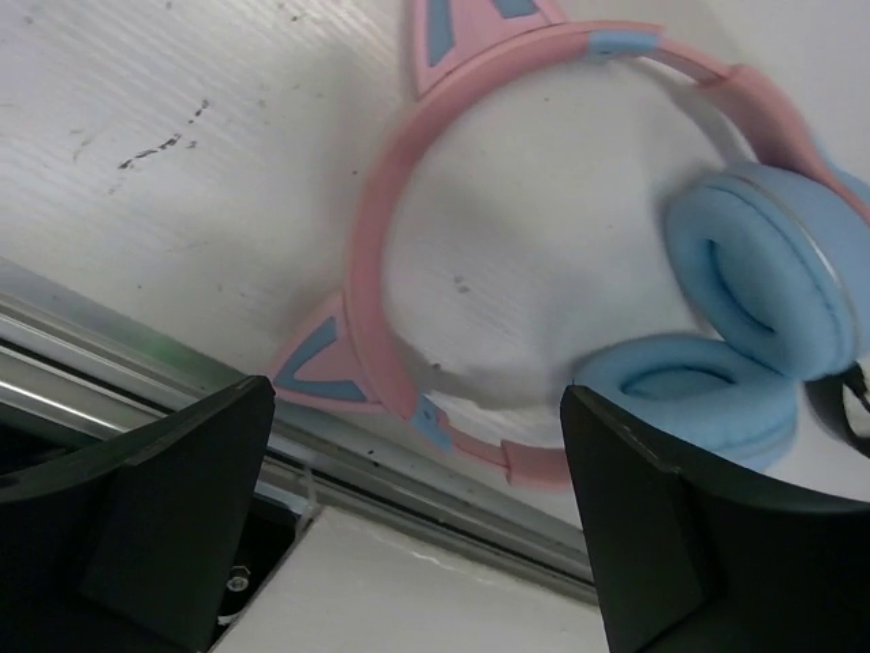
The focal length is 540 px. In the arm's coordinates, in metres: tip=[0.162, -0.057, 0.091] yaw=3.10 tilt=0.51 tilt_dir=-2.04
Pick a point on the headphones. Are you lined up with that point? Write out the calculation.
Headphones: pixel (768, 238)
Spot straight below the gripper: (384, 311)
Offset right in the image ≈ 0.127 m
Offset up in the image ≈ 0.032 m
Image right, in the arm's axes = (cos(yaw), sin(yaw)) = (cos(3.10), sin(3.10)) = (-0.999, 0.042)
Image up, in the arm's axes = (-sin(yaw), cos(yaw)) = (-0.042, -0.999)
Move = offset right * image right + offset up * image up = 0.127 * (-0.999, 0.042) + 0.032 * (-0.042, -0.999) = (-0.128, -0.027) m
Goal = tip + move = (0.162, -0.057) + (-0.128, -0.027) = (0.034, -0.084) m
Distance to move = sqrt((-0.128)^2 + (-0.027)^2) = 0.131 m
Lined up (within 0.02 m)? 0.131 >= 0.02, so no
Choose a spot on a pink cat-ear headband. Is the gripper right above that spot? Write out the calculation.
Pink cat-ear headband: pixel (343, 363)
Spot straight below the gripper: (384, 311)
Offset right in the image ≈ -0.017 m
Offset up in the image ≈ -0.018 m
Image right, in the arm's axes = (cos(yaw), sin(yaw)) = (cos(3.10), sin(3.10)) = (-0.999, 0.042)
Image up, in the arm's axes = (-sin(yaw), cos(yaw)) = (-0.042, -0.999)
Move = offset right * image right + offset up * image up = -0.017 * (-0.999, 0.042) + (-0.018) * (-0.042, -0.999) = (0.018, 0.017) m
Goal = tip + move = (0.162, -0.057) + (0.018, 0.017) = (0.180, -0.040) m
Distance to move = sqrt(0.018^2 + 0.017^2) = 0.025 m
Lined up (within 0.02 m)? 0.025 >= 0.02, so no
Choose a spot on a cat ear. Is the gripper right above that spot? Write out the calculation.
Cat ear: pixel (454, 30)
Spot straight below the gripper: (384, 311)
Offset right in the image ≈ 0.025 m
Offset up in the image ≈ 0.094 m
Image right, in the arm's axes = (cos(yaw), sin(yaw)) = (cos(3.10), sin(3.10)) = (-0.999, 0.042)
Image up, in the arm's axes = (-sin(yaw), cos(yaw)) = (-0.042, -0.999)
Move = offset right * image right + offset up * image up = 0.025 * (-0.999, 0.042) + 0.094 * (-0.042, -0.999) = (-0.029, -0.093) m
Goal = tip + move = (0.162, -0.057) + (-0.029, -0.093) = (0.133, -0.150) m
Distance to move = sqrt((-0.029)^2 + (-0.093)^2) = 0.097 m
Lined up (within 0.02 m)? 0.097 >= 0.02, so no
